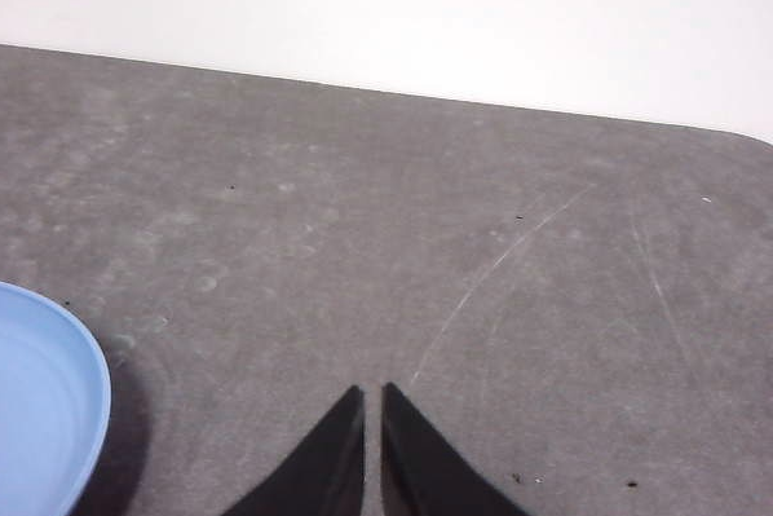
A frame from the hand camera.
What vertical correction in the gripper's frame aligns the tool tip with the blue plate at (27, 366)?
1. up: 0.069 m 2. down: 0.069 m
2
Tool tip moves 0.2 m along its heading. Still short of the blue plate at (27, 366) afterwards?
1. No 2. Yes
1
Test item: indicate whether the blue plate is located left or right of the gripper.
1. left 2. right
1
